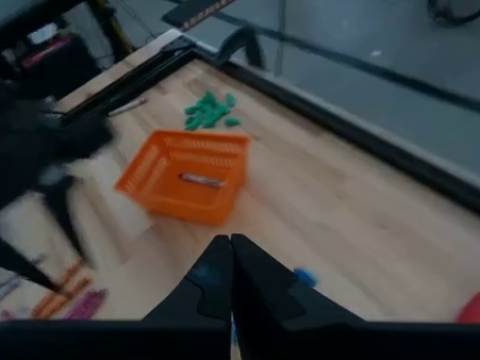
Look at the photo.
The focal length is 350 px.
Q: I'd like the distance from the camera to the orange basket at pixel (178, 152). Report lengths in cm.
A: 50.1
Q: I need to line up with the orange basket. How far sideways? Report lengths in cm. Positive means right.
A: -3.4
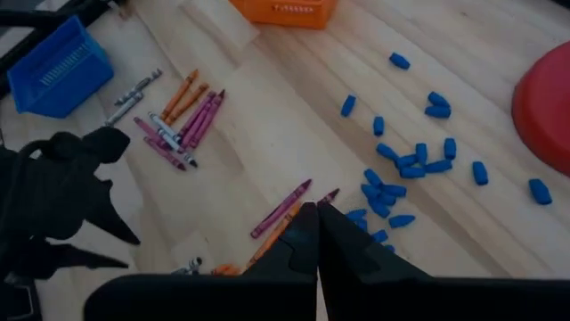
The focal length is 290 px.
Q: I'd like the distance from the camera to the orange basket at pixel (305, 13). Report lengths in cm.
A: 37.5
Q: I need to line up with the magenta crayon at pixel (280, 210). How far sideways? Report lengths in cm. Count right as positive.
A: -1.9
